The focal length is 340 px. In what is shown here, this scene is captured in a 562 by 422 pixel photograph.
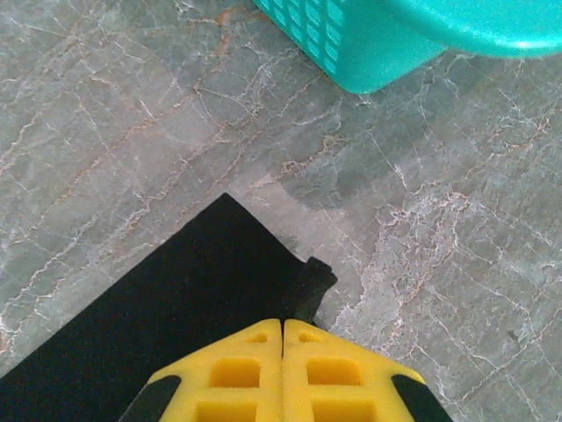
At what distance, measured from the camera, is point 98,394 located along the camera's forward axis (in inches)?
5.60

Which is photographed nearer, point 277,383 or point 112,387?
point 277,383

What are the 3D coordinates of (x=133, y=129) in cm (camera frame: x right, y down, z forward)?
(-7.1, -3.7, 16.1)

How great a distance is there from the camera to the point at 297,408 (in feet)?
0.180

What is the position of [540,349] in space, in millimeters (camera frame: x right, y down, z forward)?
(118, 65, 157)

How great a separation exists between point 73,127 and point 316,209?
4.74 inches

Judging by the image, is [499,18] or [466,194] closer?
[499,18]

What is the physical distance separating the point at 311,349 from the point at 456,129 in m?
0.143

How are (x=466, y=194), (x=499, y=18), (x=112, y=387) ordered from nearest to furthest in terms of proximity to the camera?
(x=499, y=18) < (x=112, y=387) < (x=466, y=194)

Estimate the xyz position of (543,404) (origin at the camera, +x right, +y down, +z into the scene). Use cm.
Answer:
(11.6, 8.8, 15.3)

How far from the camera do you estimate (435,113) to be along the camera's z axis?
0.559 feet

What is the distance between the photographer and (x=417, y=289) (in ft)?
0.517

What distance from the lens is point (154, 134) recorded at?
0.528ft

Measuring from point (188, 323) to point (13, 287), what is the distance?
0.078 m

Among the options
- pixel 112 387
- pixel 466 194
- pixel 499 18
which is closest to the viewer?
pixel 499 18

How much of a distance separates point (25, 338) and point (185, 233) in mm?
80

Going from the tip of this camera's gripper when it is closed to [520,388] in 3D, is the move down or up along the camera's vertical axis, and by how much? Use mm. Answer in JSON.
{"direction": "down", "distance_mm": 46}

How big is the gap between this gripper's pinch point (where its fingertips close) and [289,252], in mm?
65

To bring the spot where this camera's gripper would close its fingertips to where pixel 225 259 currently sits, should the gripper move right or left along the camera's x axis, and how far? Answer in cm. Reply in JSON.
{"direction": "left", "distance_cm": 2.7}

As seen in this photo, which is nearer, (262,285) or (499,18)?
(499,18)

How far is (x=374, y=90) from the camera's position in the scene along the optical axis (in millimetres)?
158

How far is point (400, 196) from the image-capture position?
16.3 cm

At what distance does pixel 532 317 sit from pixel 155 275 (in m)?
0.174

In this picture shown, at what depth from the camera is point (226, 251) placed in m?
0.154

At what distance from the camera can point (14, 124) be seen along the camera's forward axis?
15.8cm

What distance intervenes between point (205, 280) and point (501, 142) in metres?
0.158

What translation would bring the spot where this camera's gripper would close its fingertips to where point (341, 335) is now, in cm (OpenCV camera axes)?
(2.5, 2.2, 5.9)
